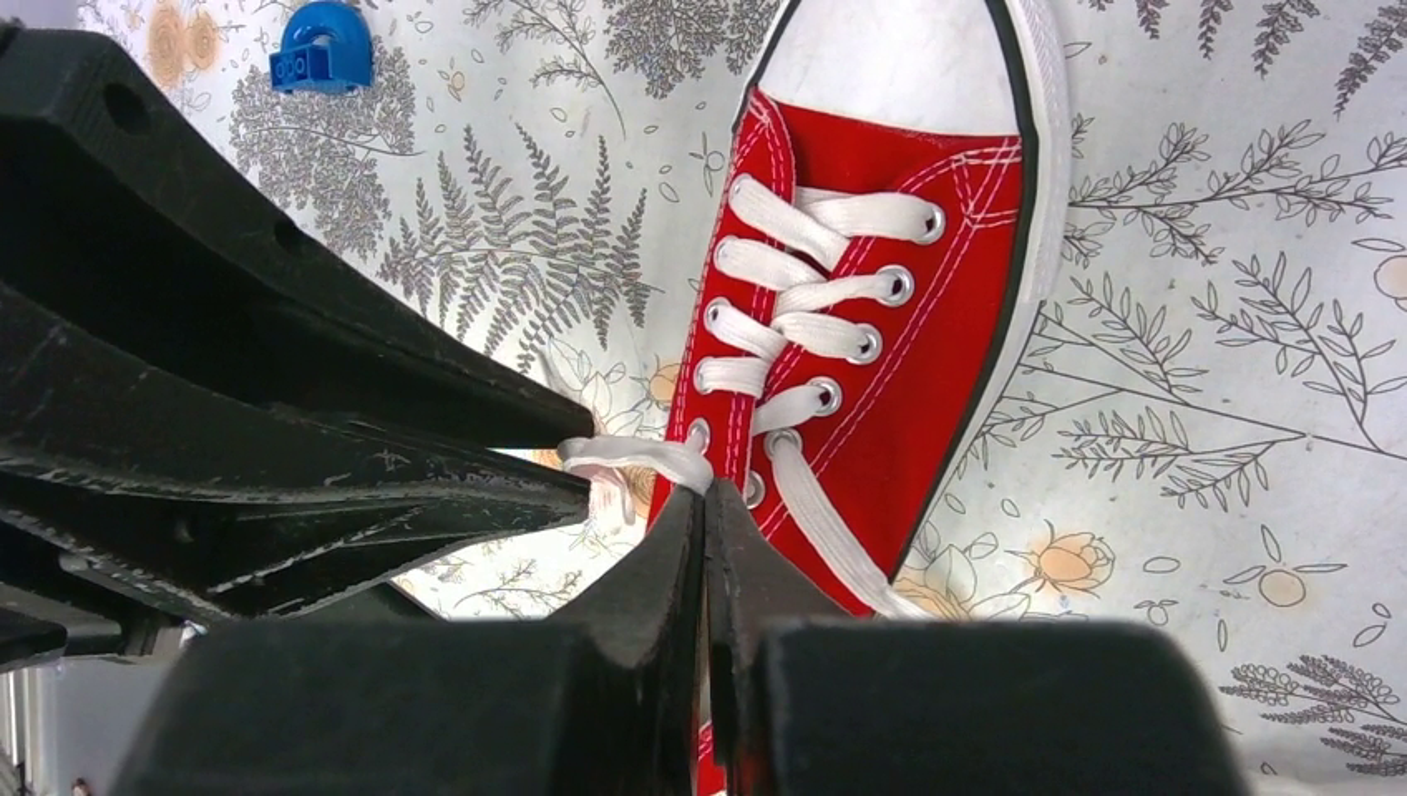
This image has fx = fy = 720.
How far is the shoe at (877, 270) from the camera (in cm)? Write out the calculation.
Actual size ≈ 8.4 cm
Edge pixels: (725, 193), (1020, 342)
Apparent size = √((1020 - 725)² + (342 - 193)²) = 330 px
Depth = focal length · actual size / apparent size = 720 · 8.4 / 330 = 18.3 cm
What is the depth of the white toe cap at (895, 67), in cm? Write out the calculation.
Actual size ≈ 5.8 cm
Edge pixels: (764, 67), (1006, 67)
Apparent size = 1006 - 764 = 242 px
Depth = focal length · actual size / apparent size = 720 · 5.8 / 242 = 17.3 cm
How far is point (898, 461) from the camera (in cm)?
18.4
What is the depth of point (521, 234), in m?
0.289
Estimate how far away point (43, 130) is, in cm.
10.0
